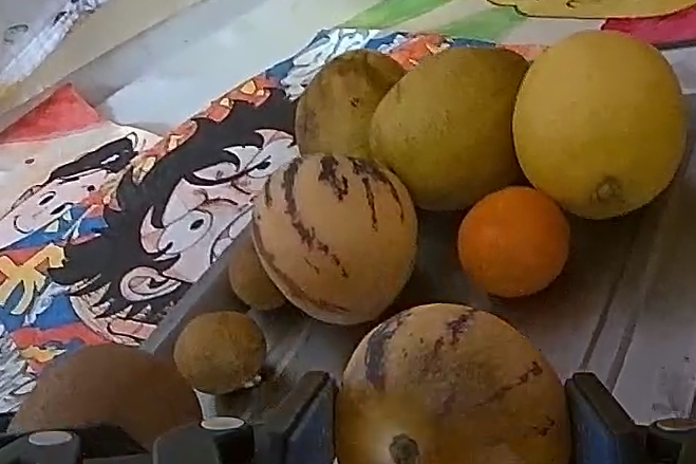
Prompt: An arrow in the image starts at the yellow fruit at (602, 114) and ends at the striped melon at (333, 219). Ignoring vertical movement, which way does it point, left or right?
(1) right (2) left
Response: (2)

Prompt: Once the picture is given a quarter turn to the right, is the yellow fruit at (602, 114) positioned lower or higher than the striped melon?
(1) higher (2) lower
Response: (2)

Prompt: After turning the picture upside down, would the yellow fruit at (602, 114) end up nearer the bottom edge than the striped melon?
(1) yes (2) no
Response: (1)

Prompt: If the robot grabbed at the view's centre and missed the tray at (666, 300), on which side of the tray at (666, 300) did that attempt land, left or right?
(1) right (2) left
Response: (2)

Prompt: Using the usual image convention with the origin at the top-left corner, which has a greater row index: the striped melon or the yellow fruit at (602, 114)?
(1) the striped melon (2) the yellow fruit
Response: (1)

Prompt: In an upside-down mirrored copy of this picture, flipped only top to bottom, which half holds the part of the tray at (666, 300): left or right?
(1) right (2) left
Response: (1)

